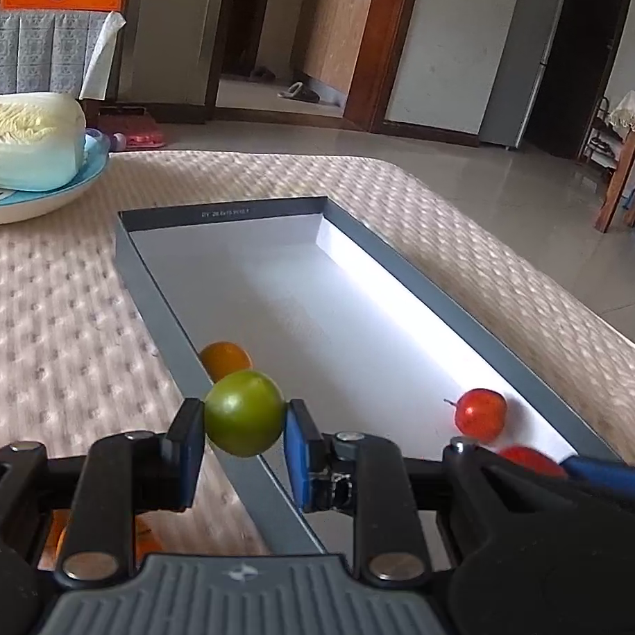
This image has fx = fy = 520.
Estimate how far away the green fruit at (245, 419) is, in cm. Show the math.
True size: about 2.5 cm
Edges: (245, 370), (245, 456)
Size in pixels = 456 - 370 = 86 px
Depth = focal length * true size / size in pixels = 520 * 2.5 / 86 = 15.1 cm
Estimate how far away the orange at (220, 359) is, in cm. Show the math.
True size: about 2.2 cm
Edges: (204, 366), (244, 350)
Size in pixels = sqrt((244 - 204)^2 + (366 - 350)^2) = 43 px
Depth = focal length * true size / size in pixels = 520 * 2.2 / 43 = 26.6 cm
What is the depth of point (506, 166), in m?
2.880
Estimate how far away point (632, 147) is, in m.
1.894
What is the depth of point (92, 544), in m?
0.064
